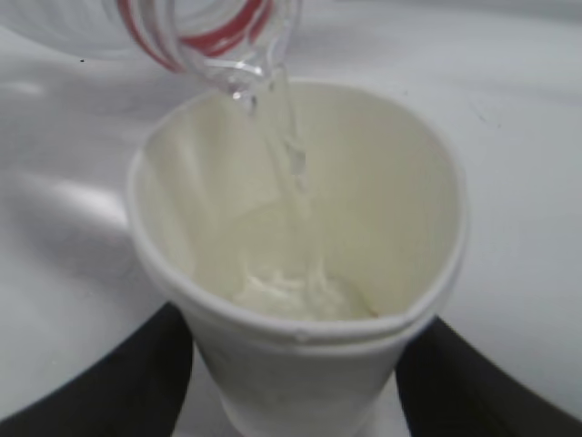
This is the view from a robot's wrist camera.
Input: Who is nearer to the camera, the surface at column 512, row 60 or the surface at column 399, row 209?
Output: Pretty sure it's the surface at column 399, row 209.
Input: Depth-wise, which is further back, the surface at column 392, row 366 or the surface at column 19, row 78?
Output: The surface at column 19, row 78 is further away.
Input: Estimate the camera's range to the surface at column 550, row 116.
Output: It's 24.5 centimeters away.
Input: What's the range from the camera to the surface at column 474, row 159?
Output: Somewhere near 22.3 centimeters.
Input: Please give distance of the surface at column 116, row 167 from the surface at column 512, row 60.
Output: Around 24.7 centimeters.
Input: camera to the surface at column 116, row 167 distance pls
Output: Its depth is about 22.8 centimeters.
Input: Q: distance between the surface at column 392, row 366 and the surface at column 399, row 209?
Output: It comes to 3.9 centimeters.
